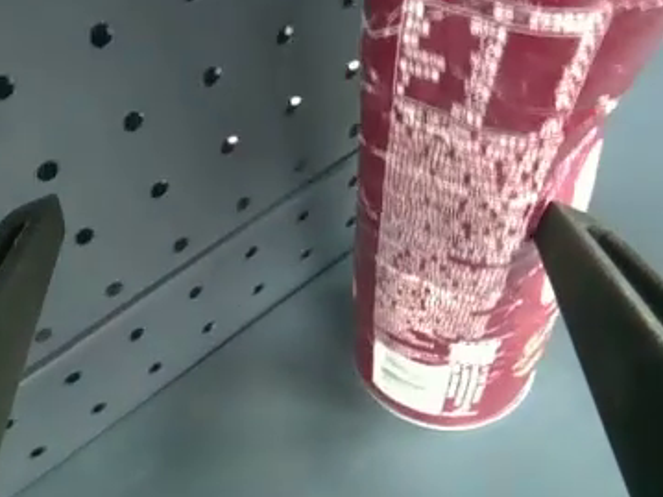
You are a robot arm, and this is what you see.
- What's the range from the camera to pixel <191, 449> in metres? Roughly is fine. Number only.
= 0.21
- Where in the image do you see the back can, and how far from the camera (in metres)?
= <492, 194>, 0.13 m
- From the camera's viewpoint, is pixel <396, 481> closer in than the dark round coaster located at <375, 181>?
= no dark round coaster in this image
